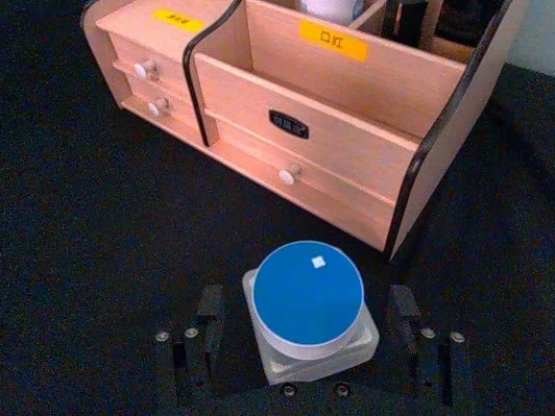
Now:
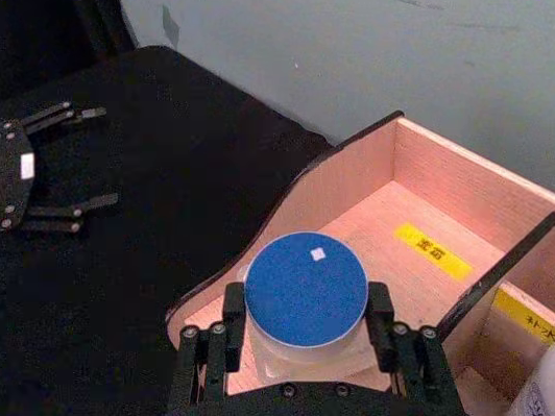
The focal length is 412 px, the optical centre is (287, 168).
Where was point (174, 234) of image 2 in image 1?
[69, 42]
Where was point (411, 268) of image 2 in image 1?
out of view
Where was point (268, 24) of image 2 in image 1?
out of view
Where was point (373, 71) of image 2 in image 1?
out of view
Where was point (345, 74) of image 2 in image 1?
out of view
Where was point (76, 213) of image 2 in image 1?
out of view
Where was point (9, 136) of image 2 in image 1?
out of view
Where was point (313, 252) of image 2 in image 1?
moved
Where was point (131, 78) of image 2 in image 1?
out of view
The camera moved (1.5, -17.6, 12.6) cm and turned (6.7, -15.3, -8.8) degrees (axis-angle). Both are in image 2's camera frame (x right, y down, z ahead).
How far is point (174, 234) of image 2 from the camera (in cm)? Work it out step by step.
Match in image 1: (69, 42)
Lens distortion: small
Without the rotation = (69, 42) rotated by (-6.7, 15.3, 8.8) degrees = (214, 82)
Disparity in y = 82 - 234 = -152 px
Pixels from centre = 82 - 168 = -86 px
Depth = (focal length × move down - pixels from centre × move ahead) / disparity = (412 × (-17.6) - (-86) × 12.6) / (-152) = (-7251.2 - (-1083.6)) / (-152) = -6167.6 / (-152) = 40.6 cm
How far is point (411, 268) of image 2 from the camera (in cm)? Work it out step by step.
Match in image 1: out of view, so can't triangulate
Estimated depth ≈ 24.3 cm
